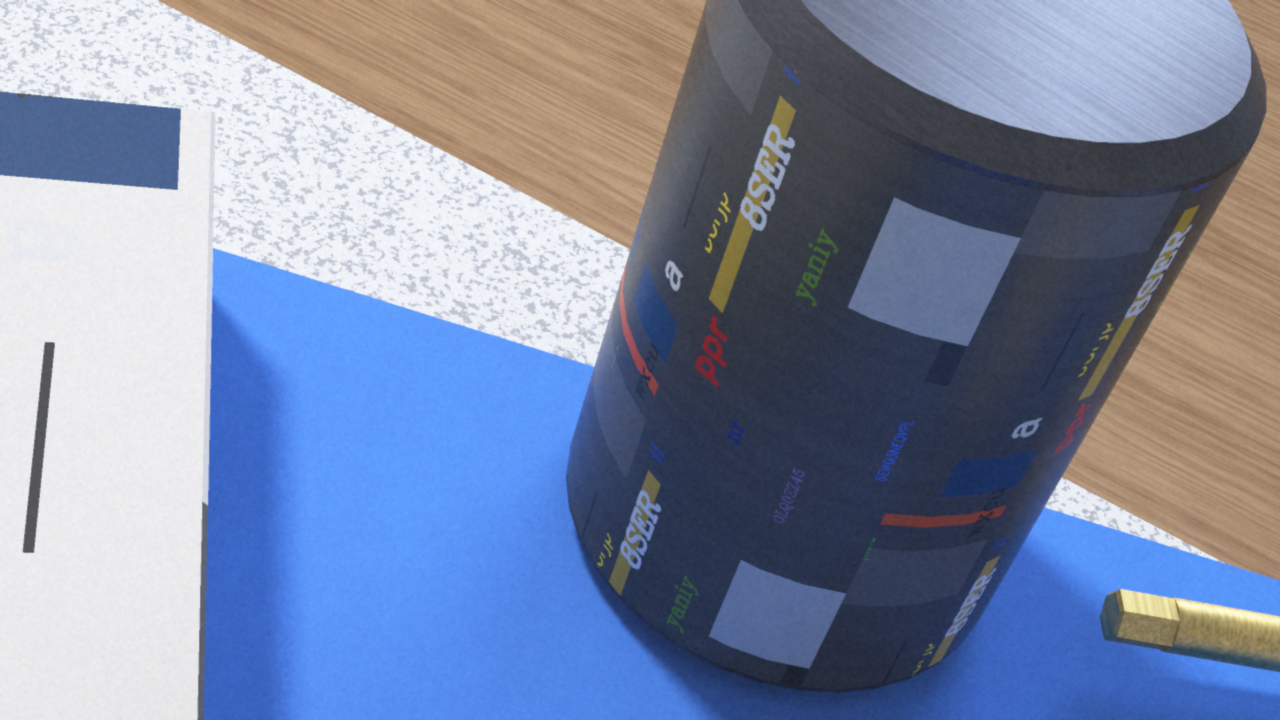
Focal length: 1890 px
Camera-to-can located at (888, 309) range?
[a] 20.3 in [b] 9.4 in [c] 13.8 in
b
Depth-wise, which is further back, pixel (782, 383) or pixel (661, 132)?
[a] pixel (782, 383) [b] pixel (661, 132)
b
Estimate how far from the lens pixel (437, 257) is.
[a] 7.4 in [b] 13.7 in
b
If you measured straight from the can located at (888, 309) to pixel (661, 132) with a ruler, what would you get?
[a] 35.9 in [b] 23.8 in [c] 81.9 in [d] 54.2 in
d
